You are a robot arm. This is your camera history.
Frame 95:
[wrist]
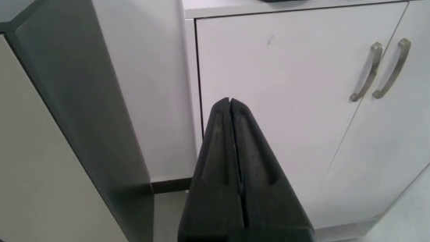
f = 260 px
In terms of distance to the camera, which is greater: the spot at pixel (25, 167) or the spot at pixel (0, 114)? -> The spot at pixel (25, 167).
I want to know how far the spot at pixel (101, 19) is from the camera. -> Approx. 39.9 centimetres.
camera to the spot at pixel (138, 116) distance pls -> Approx. 54.8 centimetres.
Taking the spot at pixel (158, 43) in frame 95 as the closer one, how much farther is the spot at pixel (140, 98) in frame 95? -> Approx. 7.9 centimetres.
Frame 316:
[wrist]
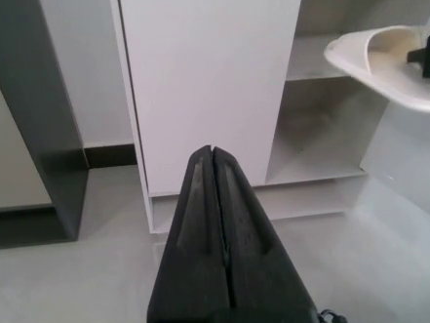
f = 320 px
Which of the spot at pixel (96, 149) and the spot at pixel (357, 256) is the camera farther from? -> The spot at pixel (96, 149).
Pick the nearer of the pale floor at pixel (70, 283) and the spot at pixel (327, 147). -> The pale floor at pixel (70, 283).
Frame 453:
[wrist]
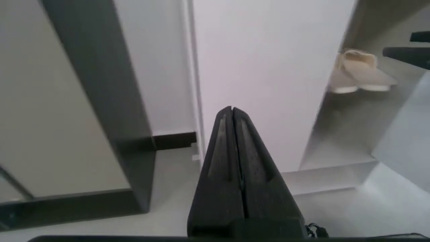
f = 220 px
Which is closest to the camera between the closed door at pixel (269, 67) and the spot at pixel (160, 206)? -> The closed door at pixel (269, 67).
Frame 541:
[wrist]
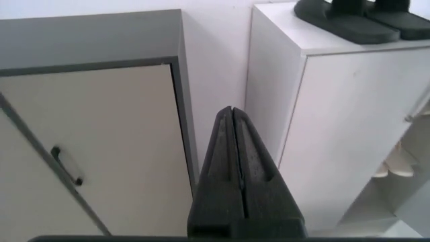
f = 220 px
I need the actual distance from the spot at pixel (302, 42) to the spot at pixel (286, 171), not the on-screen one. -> Approx. 21.7 centimetres.
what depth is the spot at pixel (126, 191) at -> Approx. 35.8 centimetres.
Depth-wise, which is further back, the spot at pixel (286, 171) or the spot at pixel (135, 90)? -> The spot at pixel (286, 171).
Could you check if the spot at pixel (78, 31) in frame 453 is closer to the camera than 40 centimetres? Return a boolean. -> True
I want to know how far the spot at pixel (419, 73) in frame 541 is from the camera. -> Approx. 26.6 centimetres.
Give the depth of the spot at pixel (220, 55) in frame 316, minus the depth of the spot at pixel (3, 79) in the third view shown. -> 9.5 centimetres.
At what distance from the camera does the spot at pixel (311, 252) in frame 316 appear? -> Approx. 54.7 centimetres.
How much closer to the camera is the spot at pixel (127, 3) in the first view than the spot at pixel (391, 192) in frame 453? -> 13.0 centimetres.
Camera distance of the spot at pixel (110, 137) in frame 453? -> Approx. 33.8 centimetres.
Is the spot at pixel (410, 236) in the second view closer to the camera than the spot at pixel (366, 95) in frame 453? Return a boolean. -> False
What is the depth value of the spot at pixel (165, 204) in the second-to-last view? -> Approx. 51.0 centimetres.
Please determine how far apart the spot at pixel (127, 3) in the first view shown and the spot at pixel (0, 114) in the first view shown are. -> Approx. 23.7 centimetres.
